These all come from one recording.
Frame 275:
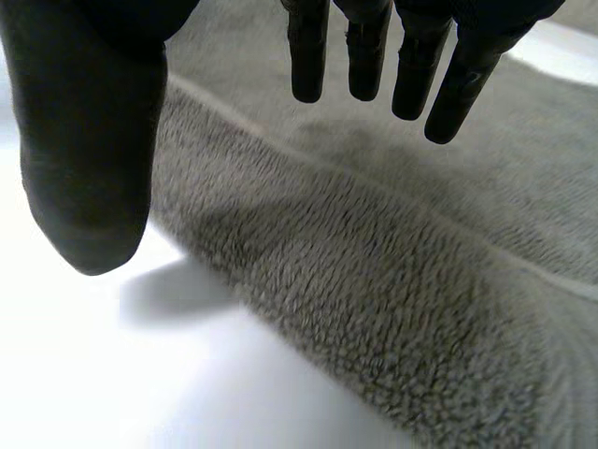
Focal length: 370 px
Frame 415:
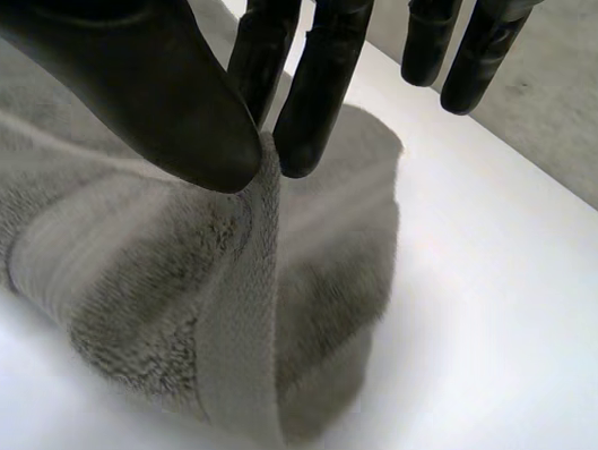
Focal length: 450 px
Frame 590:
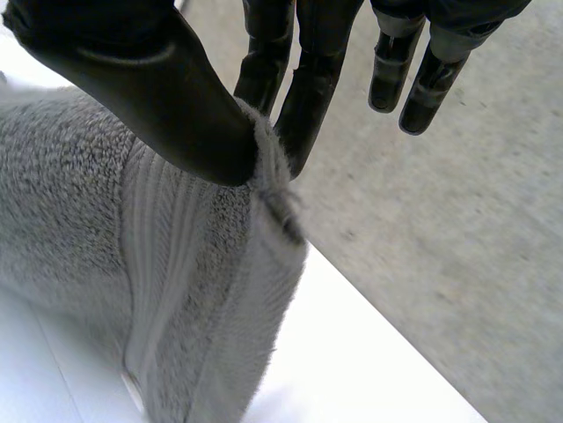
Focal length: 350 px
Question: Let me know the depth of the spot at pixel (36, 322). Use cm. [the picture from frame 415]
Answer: 30.3cm

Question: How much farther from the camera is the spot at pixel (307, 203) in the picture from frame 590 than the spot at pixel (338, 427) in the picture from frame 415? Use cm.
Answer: 44.7cm

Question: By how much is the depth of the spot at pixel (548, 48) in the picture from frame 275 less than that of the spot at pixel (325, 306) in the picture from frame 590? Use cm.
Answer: 12.5cm

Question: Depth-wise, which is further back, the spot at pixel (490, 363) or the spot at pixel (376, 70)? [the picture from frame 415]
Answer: the spot at pixel (376, 70)

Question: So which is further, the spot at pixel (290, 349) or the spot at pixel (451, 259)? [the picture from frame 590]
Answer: the spot at pixel (451, 259)

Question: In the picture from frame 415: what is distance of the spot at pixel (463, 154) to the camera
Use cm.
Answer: 58.4cm

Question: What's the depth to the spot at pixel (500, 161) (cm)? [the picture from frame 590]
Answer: 56.9cm

